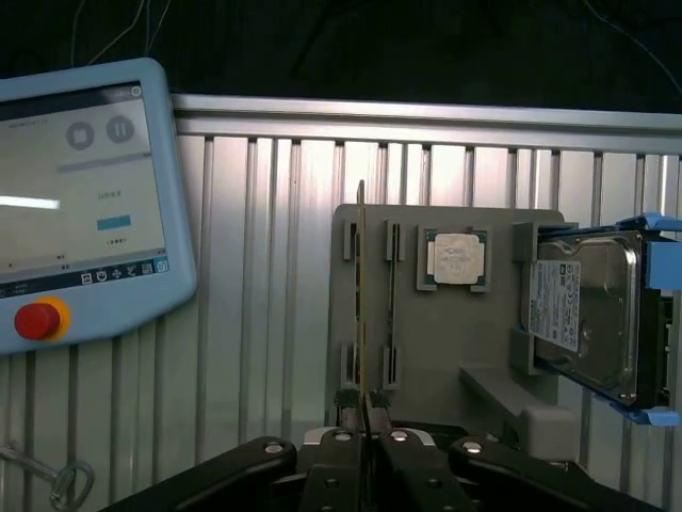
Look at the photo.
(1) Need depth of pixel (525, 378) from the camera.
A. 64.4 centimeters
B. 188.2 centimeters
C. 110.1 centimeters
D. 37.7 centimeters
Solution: D
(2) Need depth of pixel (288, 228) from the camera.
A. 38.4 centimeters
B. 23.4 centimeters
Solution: A
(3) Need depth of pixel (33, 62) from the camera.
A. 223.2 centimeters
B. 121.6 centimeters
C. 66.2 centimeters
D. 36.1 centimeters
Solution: B
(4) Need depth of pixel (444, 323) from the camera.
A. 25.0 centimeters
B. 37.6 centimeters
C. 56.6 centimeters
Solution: B
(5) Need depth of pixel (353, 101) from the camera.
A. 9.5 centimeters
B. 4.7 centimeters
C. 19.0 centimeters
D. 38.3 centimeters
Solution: D
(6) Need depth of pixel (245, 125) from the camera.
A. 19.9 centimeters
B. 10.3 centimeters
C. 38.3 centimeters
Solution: C
